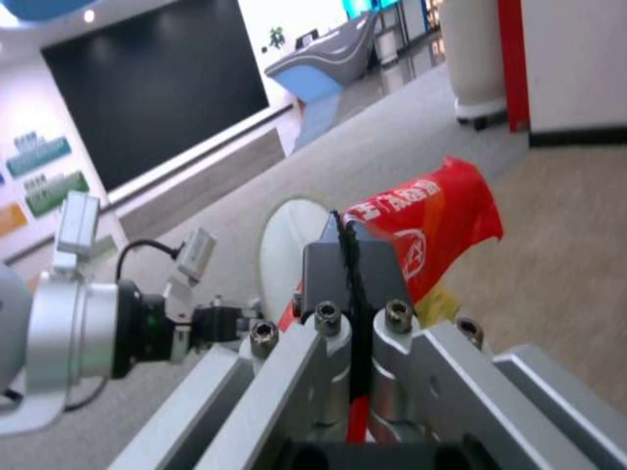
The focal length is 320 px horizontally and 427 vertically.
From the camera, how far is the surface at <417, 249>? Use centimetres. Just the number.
16.1
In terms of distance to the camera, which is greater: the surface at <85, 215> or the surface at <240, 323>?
surface at <240, 323>
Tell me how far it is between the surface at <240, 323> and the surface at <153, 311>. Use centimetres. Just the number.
8.2
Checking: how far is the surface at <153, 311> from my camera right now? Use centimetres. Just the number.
29.2
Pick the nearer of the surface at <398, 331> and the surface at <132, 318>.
surface at <398, 331>
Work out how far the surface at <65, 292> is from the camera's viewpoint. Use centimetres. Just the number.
25.9
